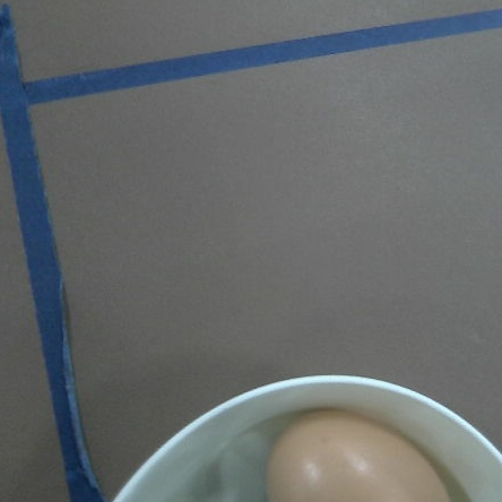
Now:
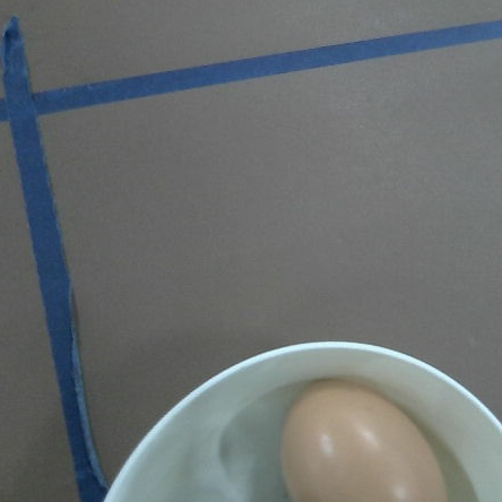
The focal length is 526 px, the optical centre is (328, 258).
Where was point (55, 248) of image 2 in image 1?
[46, 241]
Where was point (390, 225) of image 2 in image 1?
[391, 219]
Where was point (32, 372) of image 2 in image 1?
[21, 369]
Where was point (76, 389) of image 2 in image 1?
[67, 387]
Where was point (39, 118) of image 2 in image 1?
[30, 108]
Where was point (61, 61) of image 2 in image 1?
[53, 50]
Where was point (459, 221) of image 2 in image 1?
[463, 214]
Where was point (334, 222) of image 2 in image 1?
[333, 215]
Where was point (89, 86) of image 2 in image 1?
[82, 75]
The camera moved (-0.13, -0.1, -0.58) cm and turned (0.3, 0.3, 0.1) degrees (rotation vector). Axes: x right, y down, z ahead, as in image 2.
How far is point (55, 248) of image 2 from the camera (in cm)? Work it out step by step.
Match in image 1: (46, 241)
Lens distortion: small
With the camera's turn undone = (46, 241) rotated by (-0.3, -0.3, -0.1) degrees = (42, 244)
Parallax in x = 42 - 55 = -13 px
Pixels from centre = 42 - 328 = -286 px
Depth = (focal length × move right - pixels from centre × move ahead) / parallax = (526 × (-0.13) - (-286) × (-0.58)) / (-13) = (-68.38 - 165.88) / (-13) = -234.26 / (-13) = 18.0 cm
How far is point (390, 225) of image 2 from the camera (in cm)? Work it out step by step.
Match in image 1: (391, 219)
Lens distortion: small
With the camera's turn undone = (391, 219) rotated by (-0.3, -0.3, -0.1) degrees = (388, 222)
Parallax in y = 222 - 225 = -3 px, too small to triangulate
Depth ≈ 21.1 cm
